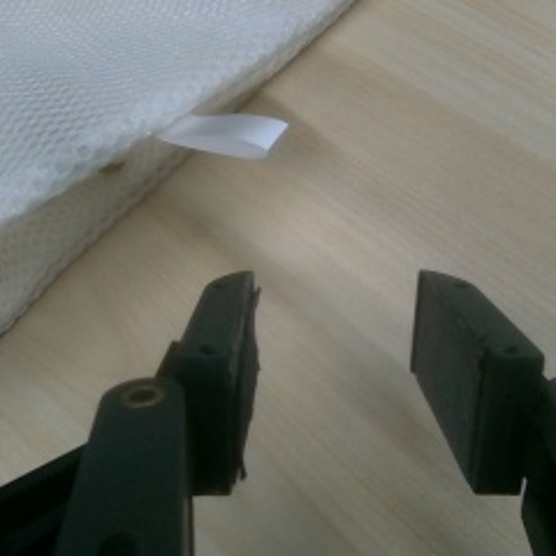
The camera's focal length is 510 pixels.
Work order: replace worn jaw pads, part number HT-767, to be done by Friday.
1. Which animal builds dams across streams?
The beaver
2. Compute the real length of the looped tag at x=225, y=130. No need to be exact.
39 mm
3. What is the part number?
The part number is HT-767.
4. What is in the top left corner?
It is a piece of white, textured mesh fabric.
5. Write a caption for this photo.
An open black gripper hovers over a pale wooden surface beside white mesh fabric with a small tag.
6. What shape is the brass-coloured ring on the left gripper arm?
Round
